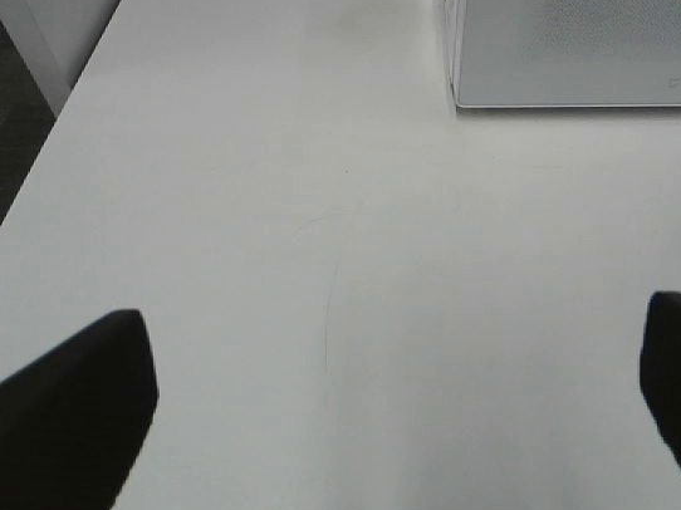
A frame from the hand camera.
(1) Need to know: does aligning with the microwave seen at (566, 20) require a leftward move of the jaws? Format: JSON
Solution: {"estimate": false}
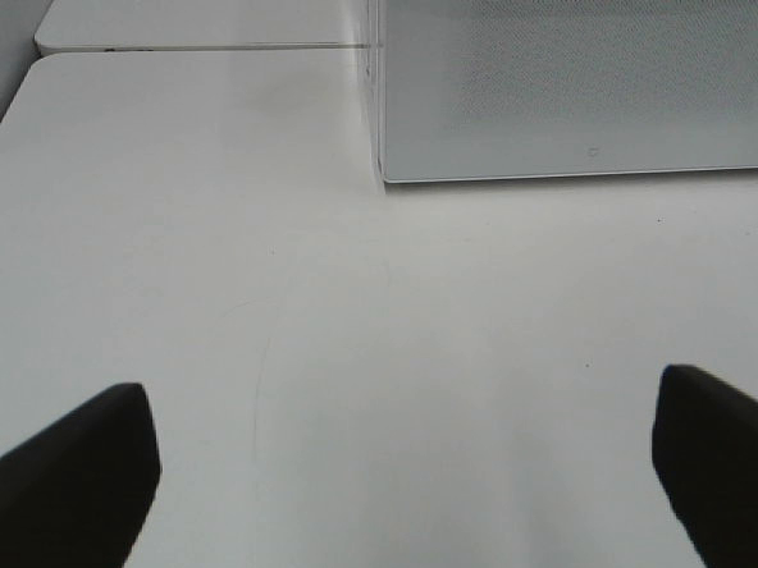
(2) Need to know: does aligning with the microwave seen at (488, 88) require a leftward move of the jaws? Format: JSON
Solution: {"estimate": false}
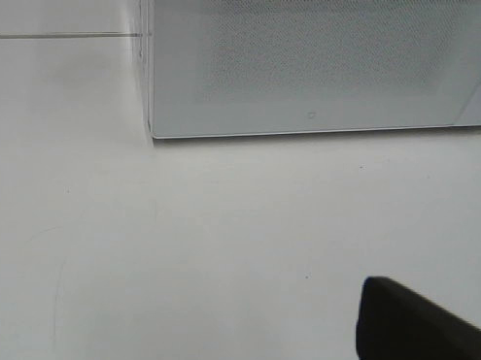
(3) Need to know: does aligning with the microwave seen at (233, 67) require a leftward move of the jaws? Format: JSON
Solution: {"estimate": false}
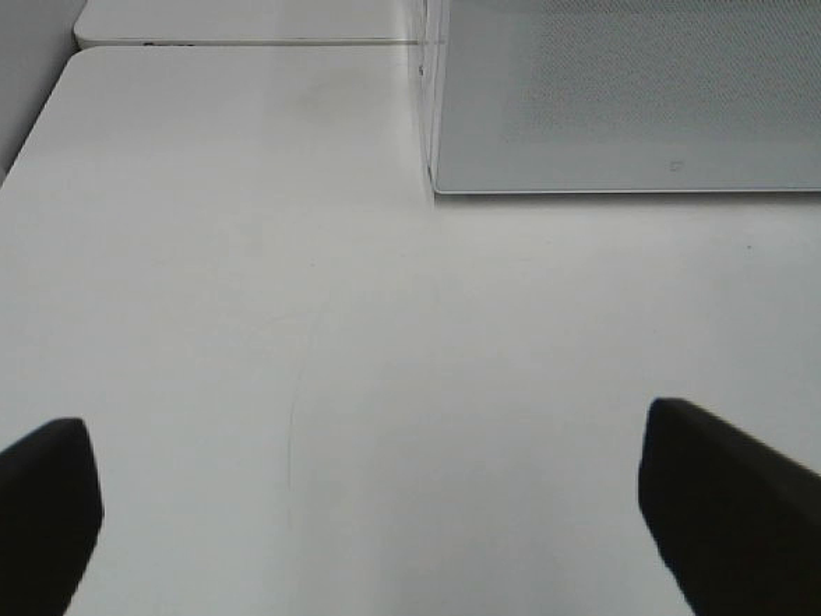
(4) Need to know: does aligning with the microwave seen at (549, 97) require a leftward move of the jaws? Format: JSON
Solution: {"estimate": false}
